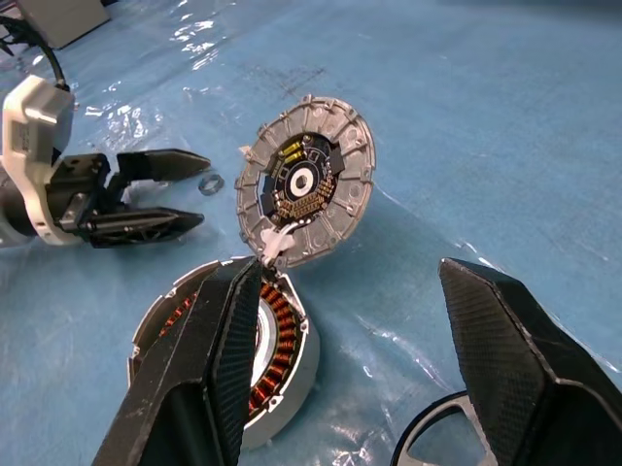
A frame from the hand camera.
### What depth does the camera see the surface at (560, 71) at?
Its depth is about 0.319 meters.

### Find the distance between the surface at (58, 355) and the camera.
Close to 0.262 meters.

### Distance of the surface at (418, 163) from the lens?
Approximately 0.290 meters.

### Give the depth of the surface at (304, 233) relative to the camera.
Looks like 0.199 meters.

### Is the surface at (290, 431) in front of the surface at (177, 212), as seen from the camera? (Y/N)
Y

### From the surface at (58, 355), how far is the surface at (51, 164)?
roughly 0.136 meters

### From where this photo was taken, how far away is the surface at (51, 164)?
It's roughly 0.273 meters from the lens.

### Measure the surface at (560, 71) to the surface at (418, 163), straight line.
~0.156 meters

